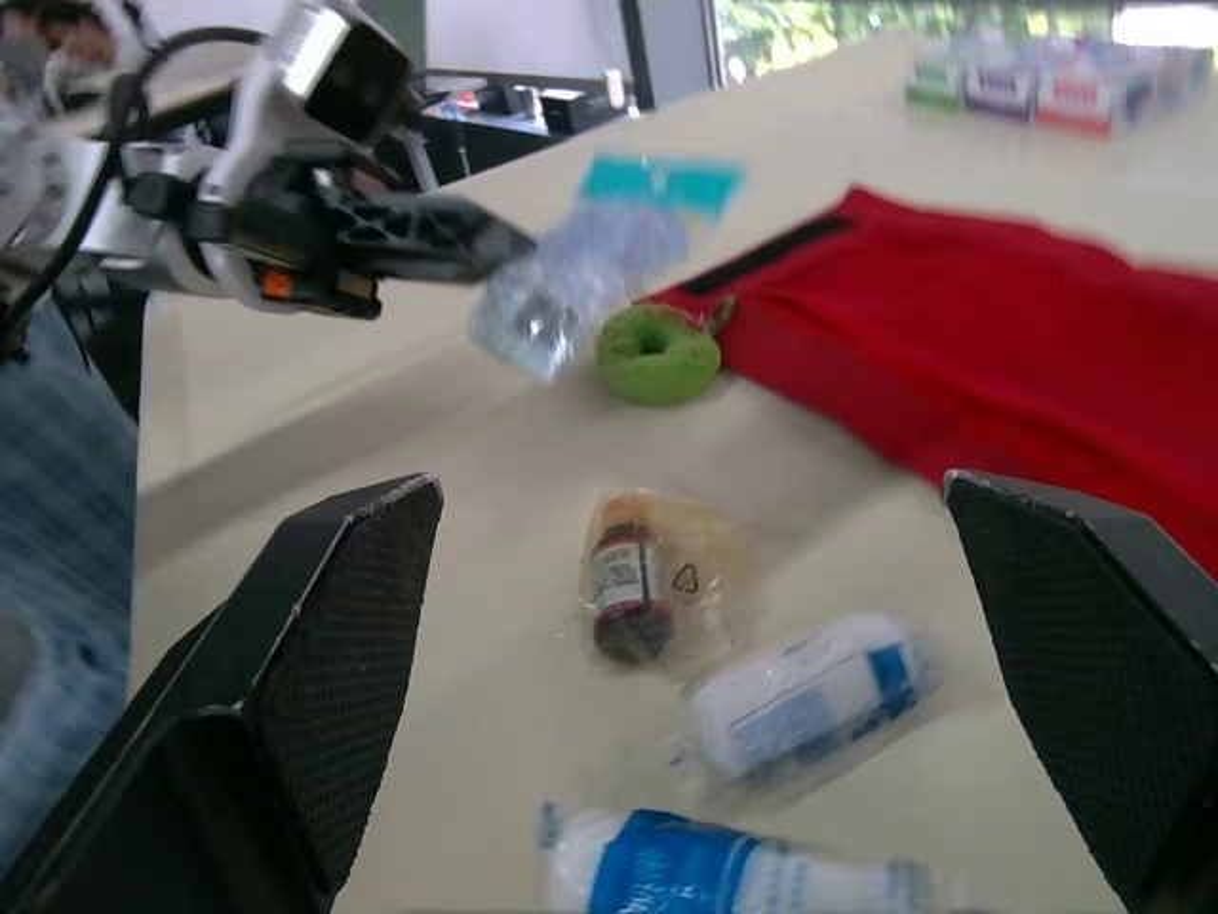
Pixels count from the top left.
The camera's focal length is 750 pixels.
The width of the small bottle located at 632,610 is 1.0in.
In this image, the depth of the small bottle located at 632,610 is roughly 9.5in.
